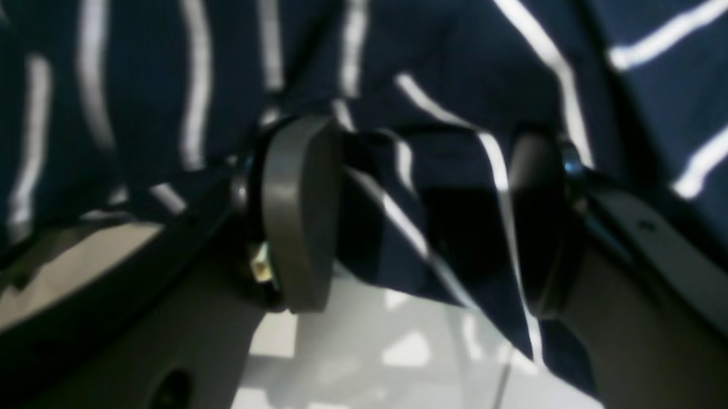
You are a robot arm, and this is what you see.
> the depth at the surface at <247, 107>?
Depth: 13.7cm.
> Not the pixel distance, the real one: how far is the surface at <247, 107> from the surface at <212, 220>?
My estimate is 6.0cm.
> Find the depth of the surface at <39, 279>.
19.6cm, roughly.
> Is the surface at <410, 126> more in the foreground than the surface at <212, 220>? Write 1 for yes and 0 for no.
0
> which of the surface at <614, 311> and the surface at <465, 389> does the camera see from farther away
The surface at <465, 389>, it's more distant.
